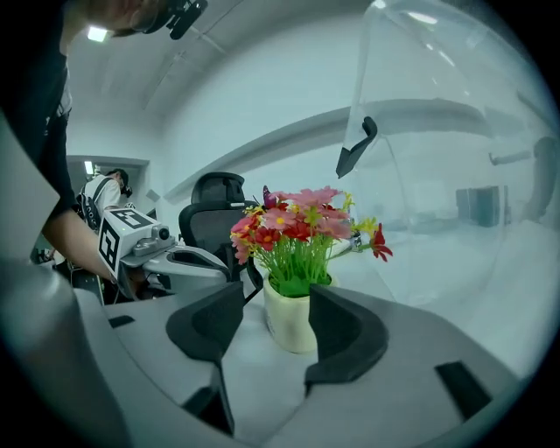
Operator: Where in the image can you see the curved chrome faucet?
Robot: I can't answer that: there isn't a curved chrome faucet in the photo.
Operator: Find the small cream pot and give the pixel.
Robot: 289,316
Operator: What's the camera depth reading for point 234,161?
Robot: 1200 mm
